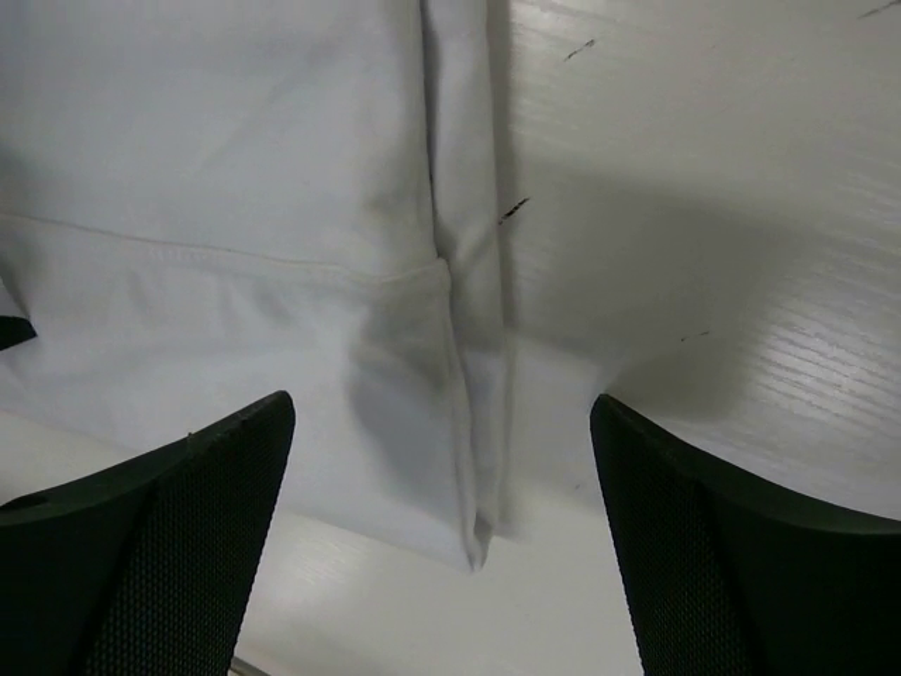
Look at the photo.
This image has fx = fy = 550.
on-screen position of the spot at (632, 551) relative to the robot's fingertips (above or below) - Below.
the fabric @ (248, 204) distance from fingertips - 0.08 m.
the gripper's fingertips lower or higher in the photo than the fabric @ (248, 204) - Lower.
